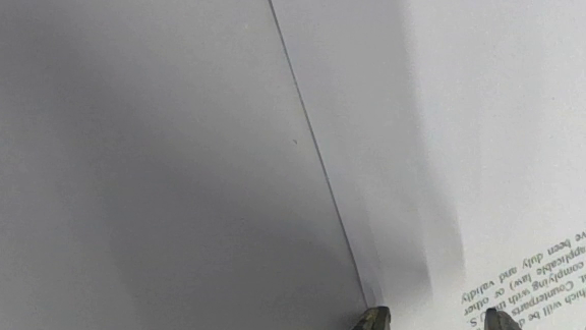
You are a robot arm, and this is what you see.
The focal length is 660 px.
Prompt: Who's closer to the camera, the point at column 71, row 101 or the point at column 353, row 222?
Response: the point at column 71, row 101

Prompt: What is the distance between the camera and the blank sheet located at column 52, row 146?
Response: approx. 10 cm

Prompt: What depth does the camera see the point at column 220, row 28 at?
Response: approx. 10 cm

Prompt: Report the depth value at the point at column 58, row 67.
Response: approx. 10 cm

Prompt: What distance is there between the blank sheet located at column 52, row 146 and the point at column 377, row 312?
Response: approx. 7 cm

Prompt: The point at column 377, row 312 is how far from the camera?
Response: approx. 14 cm

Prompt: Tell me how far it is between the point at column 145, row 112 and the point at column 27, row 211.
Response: approx. 2 cm

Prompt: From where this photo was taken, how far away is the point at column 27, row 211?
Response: approx. 10 cm

